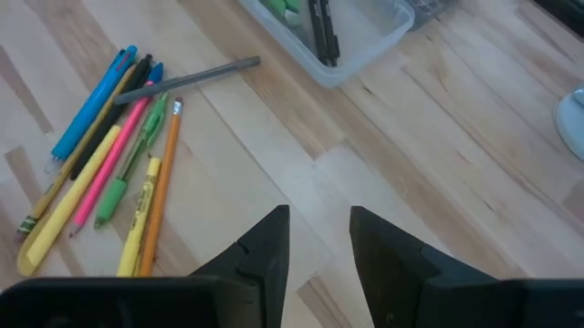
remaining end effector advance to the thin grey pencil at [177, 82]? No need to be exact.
Still 8 inches.
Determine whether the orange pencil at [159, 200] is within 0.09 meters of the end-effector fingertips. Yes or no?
No
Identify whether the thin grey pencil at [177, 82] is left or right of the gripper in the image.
Confirmed: left.
